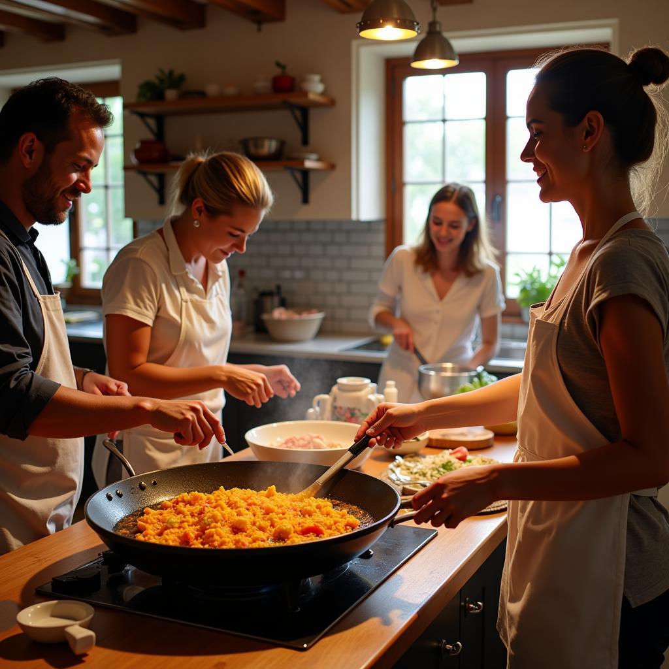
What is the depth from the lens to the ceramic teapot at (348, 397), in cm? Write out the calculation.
Edges: (315, 396), (380, 402)
Physical span parallel to the image plane ≈ 21.2 cm
Span in pixels = √((380 − 315)² + (402 − 396)²) = 65 px
Focal length ≈ 790 px
Depth = focal length × physical span / span in pixels = 790 × 21.2 / 65 = 257.7 cm
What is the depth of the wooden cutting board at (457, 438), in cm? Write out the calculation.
Edges: (428, 438), (494, 438)
Physical span parallel to the image plane ≈ 21.4 cm
Span in pixels = 494 − 428 = 66 px
Depth = focal length × physical span / span in pixels = 790 × 21.4 / 66 = 256.2 cm
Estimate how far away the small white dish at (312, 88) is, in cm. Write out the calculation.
Edges: (301, 85), (325, 89)
Physical span parallel to the image plane ≈ 13.4 cm
Span in pixels = √((325 − 301)² + (89 − 85)²) = 24 px
Depth = focal length × physical span / span in pixels = 790 × 13.4 / 24 = 441.1 cm
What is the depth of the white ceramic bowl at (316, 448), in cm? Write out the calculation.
Edges: (244, 438), (371, 450)
Physical span parallel to the image plane ≈ 37.9 cm
Span in pixels = √((371 − 244)² + (450 − 438)²) = 128 px
Depth = focal length × physical span / span in pixels = 790 × 37.9 / 128 = 233.9 cm
